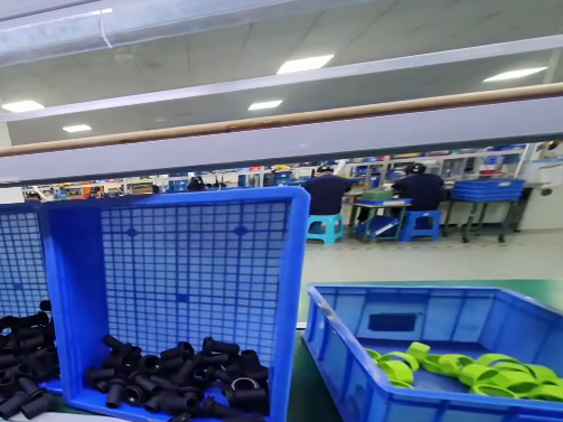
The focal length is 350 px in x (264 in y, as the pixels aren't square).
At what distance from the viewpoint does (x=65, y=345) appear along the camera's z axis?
467 mm

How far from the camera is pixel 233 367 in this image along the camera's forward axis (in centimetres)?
58.9

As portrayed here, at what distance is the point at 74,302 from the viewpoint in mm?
497

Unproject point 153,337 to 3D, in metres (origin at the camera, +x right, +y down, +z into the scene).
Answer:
(-0.211, 0.312, 0.625)

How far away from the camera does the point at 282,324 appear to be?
46.7 cm

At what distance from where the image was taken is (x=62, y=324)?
0.464 m

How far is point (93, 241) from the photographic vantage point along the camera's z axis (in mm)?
552

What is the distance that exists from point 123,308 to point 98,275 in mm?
107

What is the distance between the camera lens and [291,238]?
45.8cm

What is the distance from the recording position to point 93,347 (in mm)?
552

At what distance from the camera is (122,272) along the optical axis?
61.6 cm

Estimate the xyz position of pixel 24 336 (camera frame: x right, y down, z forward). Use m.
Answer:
(-0.490, 0.327, 0.567)

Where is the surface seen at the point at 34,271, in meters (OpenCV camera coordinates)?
(-0.480, 0.143, 0.621)

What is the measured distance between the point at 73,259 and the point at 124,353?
0.911 feet

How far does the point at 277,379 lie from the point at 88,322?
32.9 cm
